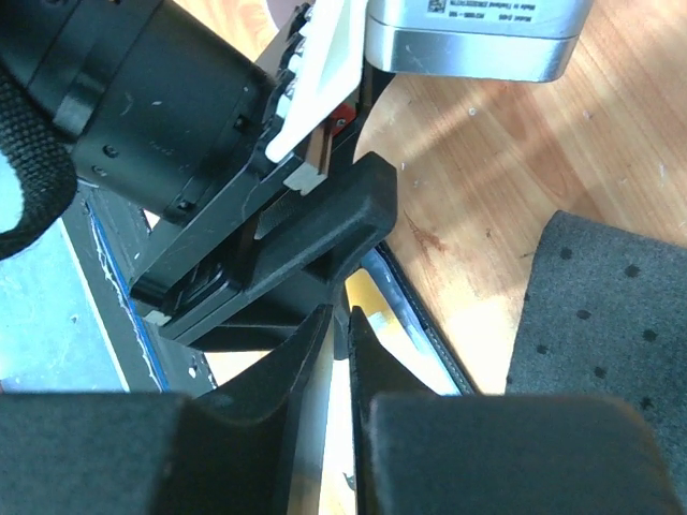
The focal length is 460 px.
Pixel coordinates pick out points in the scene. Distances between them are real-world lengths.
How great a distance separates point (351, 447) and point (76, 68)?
22.9cm

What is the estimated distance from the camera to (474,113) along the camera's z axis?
0.636ft

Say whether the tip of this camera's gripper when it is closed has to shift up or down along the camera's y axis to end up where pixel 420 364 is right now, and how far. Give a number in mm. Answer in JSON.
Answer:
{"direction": "down", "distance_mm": 33}

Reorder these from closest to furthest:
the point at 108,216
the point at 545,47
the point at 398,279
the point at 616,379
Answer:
the point at 545,47 → the point at 616,379 → the point at 398,279 → the point at 108,216

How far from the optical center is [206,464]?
0.047m

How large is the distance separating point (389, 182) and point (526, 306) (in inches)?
3.53

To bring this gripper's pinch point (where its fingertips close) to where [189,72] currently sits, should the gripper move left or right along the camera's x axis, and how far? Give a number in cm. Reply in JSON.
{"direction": "left", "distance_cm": 3.8}

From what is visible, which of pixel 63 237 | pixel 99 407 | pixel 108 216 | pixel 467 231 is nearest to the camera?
pixel 99 407

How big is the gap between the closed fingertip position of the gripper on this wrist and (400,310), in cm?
8.0

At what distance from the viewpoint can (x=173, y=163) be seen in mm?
124

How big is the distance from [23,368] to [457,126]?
60.6 centimetres

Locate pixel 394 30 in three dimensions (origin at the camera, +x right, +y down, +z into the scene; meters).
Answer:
(0.011, -0.048, 0.096)

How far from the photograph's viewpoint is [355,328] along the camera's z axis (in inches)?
4.69

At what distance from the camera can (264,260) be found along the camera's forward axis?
0.452 feet

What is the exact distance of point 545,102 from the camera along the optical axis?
17.6 cm

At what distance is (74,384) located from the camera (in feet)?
1.583

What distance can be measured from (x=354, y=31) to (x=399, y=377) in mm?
74

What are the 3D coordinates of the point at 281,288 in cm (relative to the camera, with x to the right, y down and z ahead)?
(-2.1, 1.1, 16.1)

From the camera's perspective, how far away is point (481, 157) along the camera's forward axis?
19.5 centimetres

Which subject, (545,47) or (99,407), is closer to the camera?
(99,407)

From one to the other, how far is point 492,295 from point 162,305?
0.134m

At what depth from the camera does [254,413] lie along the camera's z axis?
0.067 metres

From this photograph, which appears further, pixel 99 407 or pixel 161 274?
pixel 161 274

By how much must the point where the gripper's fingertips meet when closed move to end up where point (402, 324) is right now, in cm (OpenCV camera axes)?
(3.0, 1.4, 7.5)

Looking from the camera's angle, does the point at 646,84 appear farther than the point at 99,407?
Yes

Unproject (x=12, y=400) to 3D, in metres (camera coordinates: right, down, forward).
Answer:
(-0.024, 0.010, 0.034)

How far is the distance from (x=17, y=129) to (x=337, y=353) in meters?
0.141
